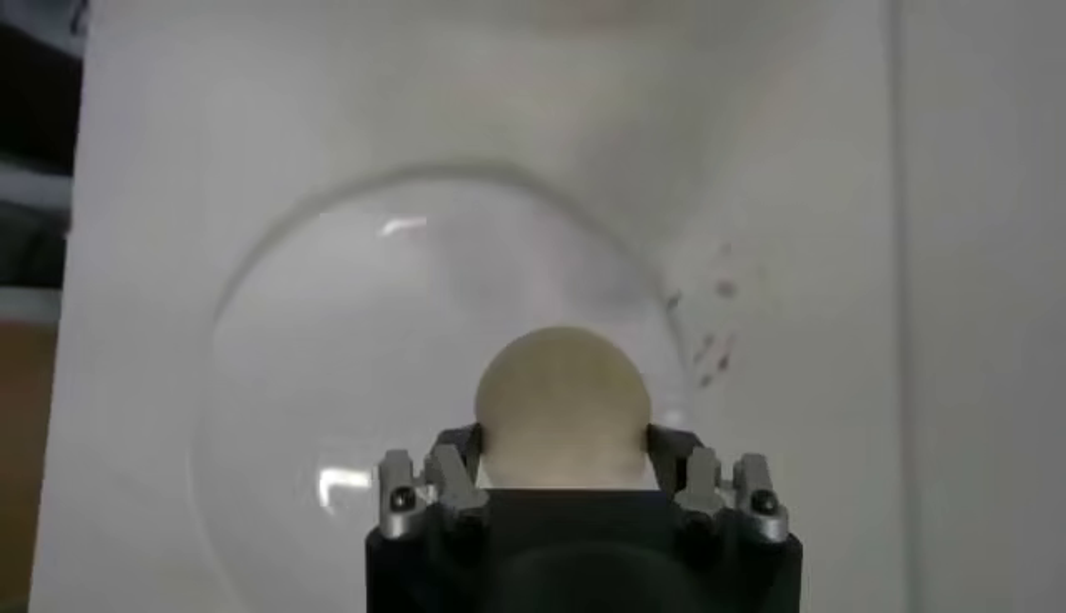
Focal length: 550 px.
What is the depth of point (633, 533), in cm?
14.3
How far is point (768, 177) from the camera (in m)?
0.42
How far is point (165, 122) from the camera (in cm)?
35.3
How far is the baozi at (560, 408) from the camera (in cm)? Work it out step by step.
True size ≈ 7.5 cm
Endpoints: (475, 408), (650, 408)
Apparent size = 650 - 475 = 175 px
Depth = focal length × true size / apparent size = 550 × 7.5 / 175 = 23.6 cm
